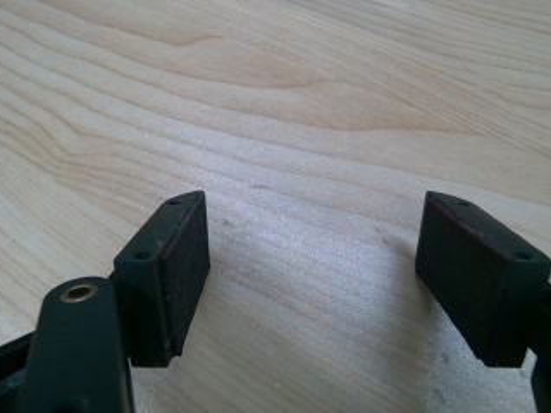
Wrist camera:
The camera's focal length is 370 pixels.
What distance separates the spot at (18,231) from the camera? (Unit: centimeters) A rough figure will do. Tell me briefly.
Roughly 11 cm.

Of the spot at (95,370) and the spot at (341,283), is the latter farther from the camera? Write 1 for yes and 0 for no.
1

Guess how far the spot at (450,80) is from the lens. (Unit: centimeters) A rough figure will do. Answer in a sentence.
It's 14 cm away.

